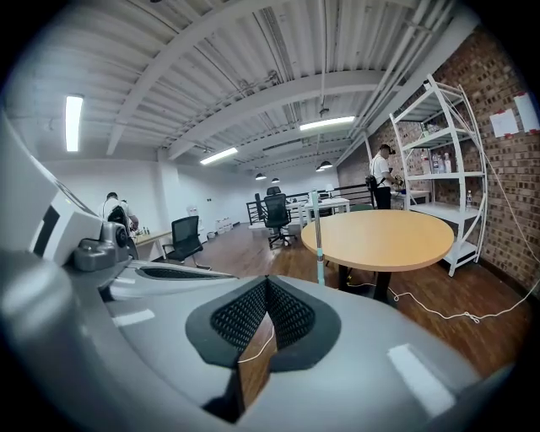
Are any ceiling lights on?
Yes, some of the ceiling lights are on.
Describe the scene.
This is a wide-angle view of a bright indoor workspace with a corrugated white ceiling, a wooden floor and a brick wall on the right. There is a round table, some black office chairs and a white shelving unit, and two people are standing in the room. A gripper with dark, textured fingers fills the foreground.
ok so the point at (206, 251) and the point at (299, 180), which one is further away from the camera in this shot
point at (299, 180)
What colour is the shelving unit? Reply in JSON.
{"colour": "white"}
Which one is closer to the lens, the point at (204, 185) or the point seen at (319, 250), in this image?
point seen at (319, 250)
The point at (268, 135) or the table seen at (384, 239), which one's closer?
table seen at (384, 239)
